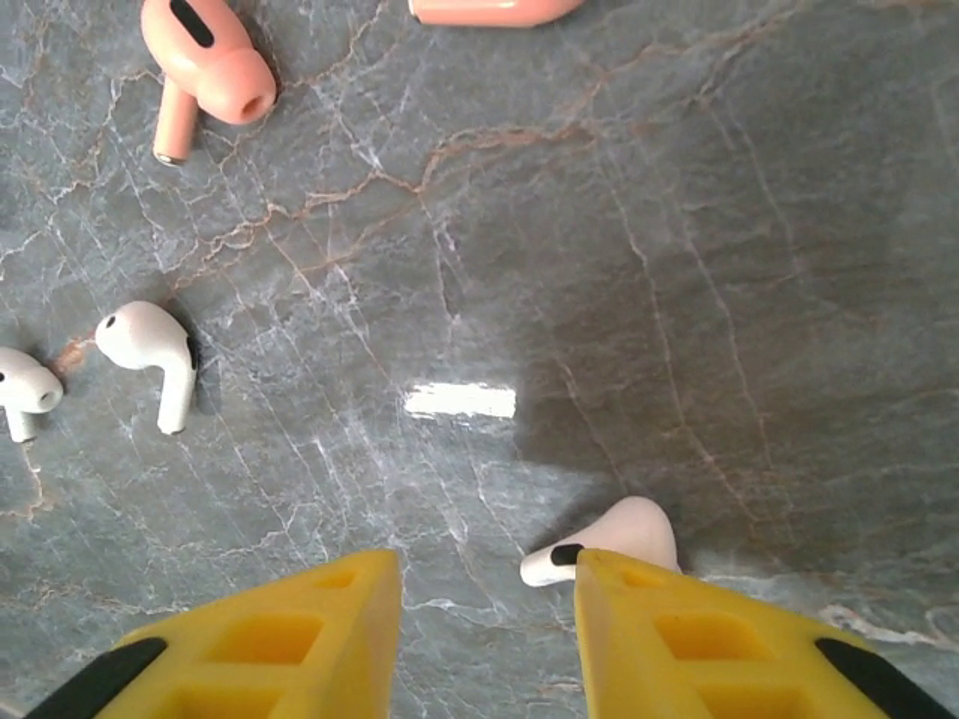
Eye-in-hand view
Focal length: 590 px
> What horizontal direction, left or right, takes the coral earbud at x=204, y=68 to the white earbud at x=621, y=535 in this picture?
right
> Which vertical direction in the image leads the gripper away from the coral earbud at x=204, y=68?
down
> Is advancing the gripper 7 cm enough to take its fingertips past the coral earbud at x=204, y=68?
yes
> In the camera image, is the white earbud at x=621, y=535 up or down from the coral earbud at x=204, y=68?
down
